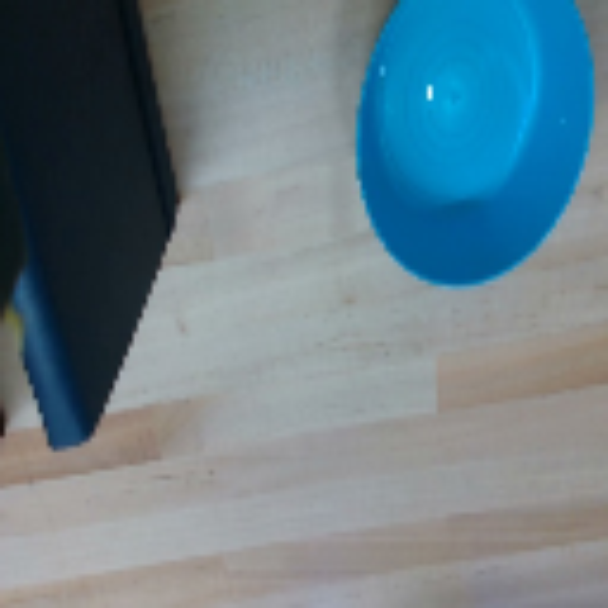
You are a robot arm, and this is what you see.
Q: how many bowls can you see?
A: There is one bowl in view.
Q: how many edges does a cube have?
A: 12 edges
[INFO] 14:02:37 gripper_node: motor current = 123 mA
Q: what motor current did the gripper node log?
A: It logged a motor current of 123 mA.
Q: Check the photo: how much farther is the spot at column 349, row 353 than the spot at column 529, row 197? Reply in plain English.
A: I'd say 6 cm.
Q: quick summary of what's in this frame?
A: A shiny blue bowl sits on a light wood-plank surface, with a dark black and blue object at the left edge.
